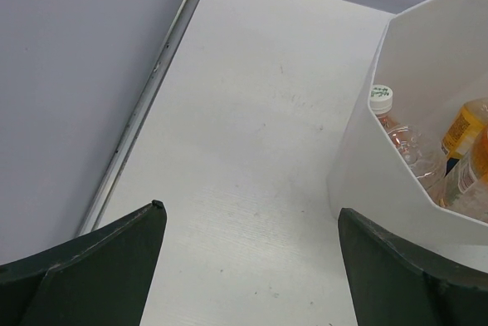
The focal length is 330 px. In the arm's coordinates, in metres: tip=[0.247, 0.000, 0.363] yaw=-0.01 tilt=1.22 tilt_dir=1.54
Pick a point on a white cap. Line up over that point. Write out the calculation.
White cap: at (380, 93)
Spot straight below the gripper: (248, 266)
Gap right in the image ≈ 0.124 m
Gap up in the image ≈ 0.148 m
Image right, in the arm's axes = (cos(yaw), sin(yaw)) = (cos(-0.01), sin(-0.01)) = (1.000, -0.010)
Image up, in the arm's axes = (-sin(yaw), cos(yaw)) = (0.010, 1.000)
Move = gap right × image right + gap up × image up = 0.124 × (1.000, -0.010) + 0.148 × (0.010, 1.000) = (0.125, 0.147) m
New position = tip + move = (0.247, 0.000) + (0.125, 0.147) = (0.372, 0.147) m
Length of the move = √(0.125² + 0.147²) = 0.193 m
Already lined up (within 0.02 m)? 0.193 ≥ 0.02, so no
